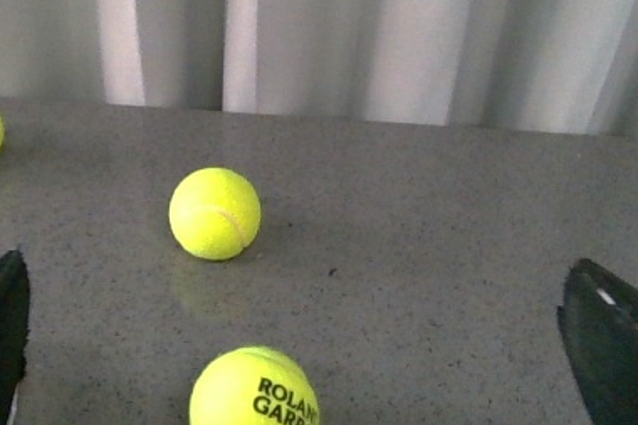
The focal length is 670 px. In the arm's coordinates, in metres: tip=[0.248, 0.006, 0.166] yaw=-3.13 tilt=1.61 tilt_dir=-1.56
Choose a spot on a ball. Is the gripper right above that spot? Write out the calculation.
Ball: at (256, 415)
Going straight down, the gripper lands: below the picture
Offset right in the picture ≈ 0.001 m
Offset up in the picture ≈ 0.144 m
Picture right, in the arm's axes = (cos(yaw), sin(yaw)) = (cos(-3.13), sin(-3.13)) = (-1.000, -0.012)
Picture up, in the arm's axes = (-sin(yaw), cos(yaw)) = (0.012, -1.000)
Move = offset right · picture right + offset up · picture up = 0.001 · (-1.000, -0.012) + 0.144 · (0.012, -1.000) = (0.001, -0.144) m
Target = tip + move = (0.248, 0.006) + (0.001, -0.144) = (0.249, -0.138) m
Distance to move = √(0.001² + (-0.144)²) = 0.144 m
Lined up (within 0.02 m)? 0.144 ≥ 0.02, so no
